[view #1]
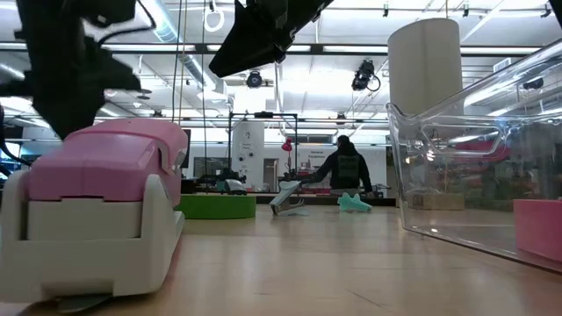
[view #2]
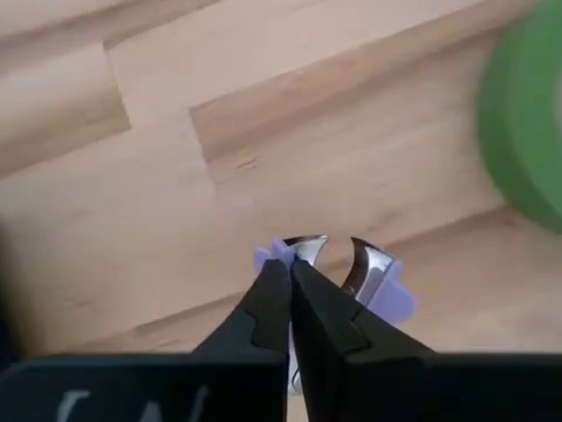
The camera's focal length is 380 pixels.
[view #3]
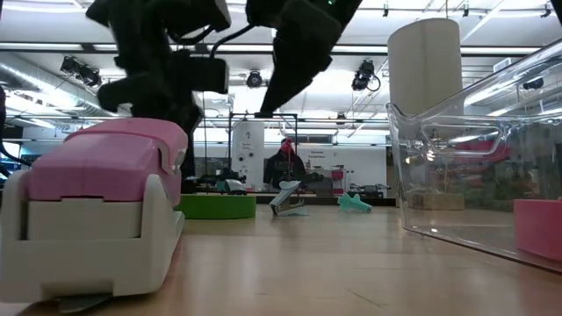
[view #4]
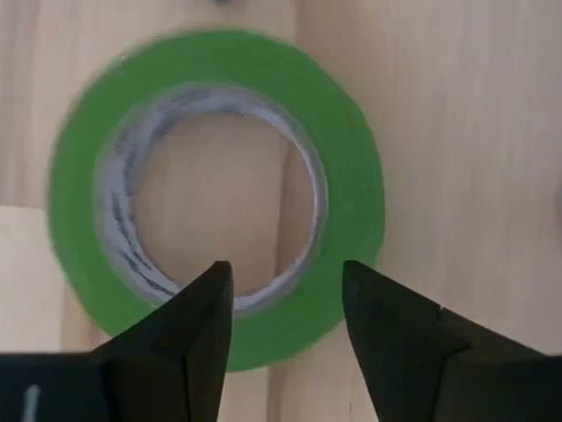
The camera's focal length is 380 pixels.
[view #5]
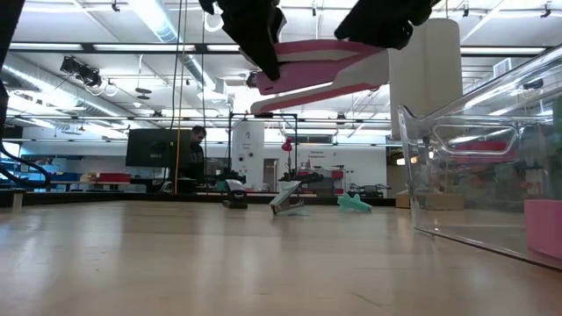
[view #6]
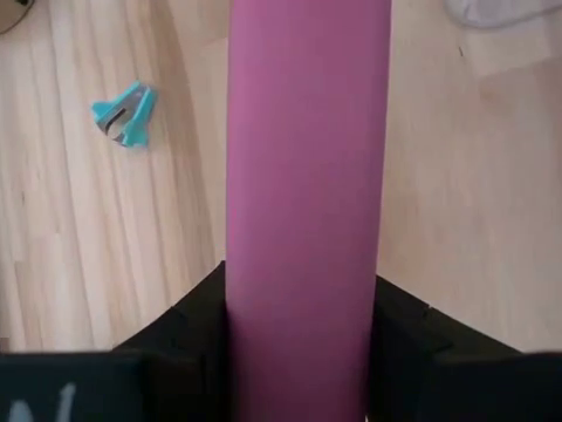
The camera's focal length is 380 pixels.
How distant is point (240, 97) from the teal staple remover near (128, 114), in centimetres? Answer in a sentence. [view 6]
In the real scene, the teal staple remover near (128, 114) and point (240, 97) are separated by 28 cm, point to point.
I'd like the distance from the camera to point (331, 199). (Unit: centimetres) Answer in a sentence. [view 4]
Relative to the camera, point (331, 199) sits at a depth of 13 cm.
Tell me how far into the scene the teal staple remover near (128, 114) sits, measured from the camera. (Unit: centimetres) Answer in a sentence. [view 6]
The depth at the teal staple remover near (128, 114) is 32 cm.
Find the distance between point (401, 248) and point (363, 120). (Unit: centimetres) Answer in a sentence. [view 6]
The real-world distance between point (401, 248) and point (363, 120) is approximately 21 cm.
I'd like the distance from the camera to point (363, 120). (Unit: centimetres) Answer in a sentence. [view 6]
Looking through the camera, point (363, 120) is about 7 cm away.
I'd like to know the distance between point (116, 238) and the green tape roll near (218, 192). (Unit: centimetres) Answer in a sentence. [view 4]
The 3D distance between point (116, 238) and the green tape roll near (218, 192) comes to 4 cm.
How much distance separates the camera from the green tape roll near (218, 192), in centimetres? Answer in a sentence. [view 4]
The depth of the green tape roll near (218, 192) is 15 cm.
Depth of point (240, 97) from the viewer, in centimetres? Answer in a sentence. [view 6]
Measured from the camera, point (240, 97) is 7 cm away.
